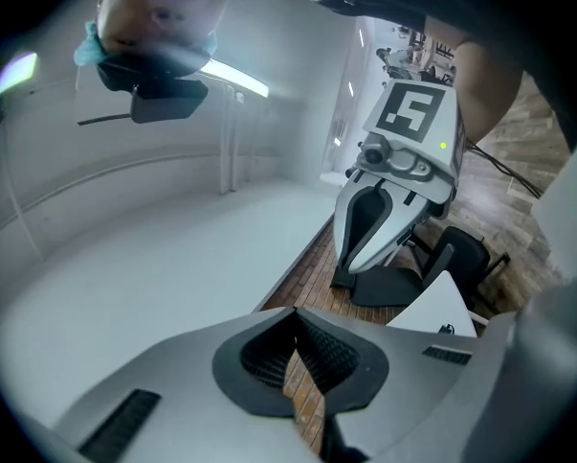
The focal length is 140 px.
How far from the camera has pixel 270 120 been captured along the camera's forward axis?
232.0cm

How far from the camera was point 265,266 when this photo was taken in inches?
35.31

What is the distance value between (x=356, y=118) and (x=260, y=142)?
3083 mm

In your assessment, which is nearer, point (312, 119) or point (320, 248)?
point (320, 248)

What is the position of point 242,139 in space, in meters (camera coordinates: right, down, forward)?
(-0.716, -1.426, 1.989)

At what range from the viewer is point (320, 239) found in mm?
1542

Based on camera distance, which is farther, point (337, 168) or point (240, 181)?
point (337, 168)

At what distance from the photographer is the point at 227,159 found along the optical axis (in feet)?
5.52

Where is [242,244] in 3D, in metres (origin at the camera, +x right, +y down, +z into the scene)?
(-0.336, 0.097, 1.029)

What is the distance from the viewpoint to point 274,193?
214.0 cm

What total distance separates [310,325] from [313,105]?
11.349 feet

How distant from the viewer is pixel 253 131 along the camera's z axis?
2.09 m

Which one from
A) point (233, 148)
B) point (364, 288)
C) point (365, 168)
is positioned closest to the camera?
point (365, 168)

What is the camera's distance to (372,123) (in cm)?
10.9

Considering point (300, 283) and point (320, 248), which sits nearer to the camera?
point (300, 283)

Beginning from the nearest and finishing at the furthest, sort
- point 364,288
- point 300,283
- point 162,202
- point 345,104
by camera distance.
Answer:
point 364,288 < point 300,283 < point 162,202 < point 345,104

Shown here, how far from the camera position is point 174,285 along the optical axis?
63.0 cm

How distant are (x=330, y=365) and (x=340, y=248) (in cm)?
10.7

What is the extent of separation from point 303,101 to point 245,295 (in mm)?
3453

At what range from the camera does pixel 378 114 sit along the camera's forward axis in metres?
0.10

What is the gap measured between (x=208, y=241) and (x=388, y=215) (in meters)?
1.11

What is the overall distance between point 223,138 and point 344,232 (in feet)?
6.34

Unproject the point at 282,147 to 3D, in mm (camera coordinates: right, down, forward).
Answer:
(-132, -1825, 2886)
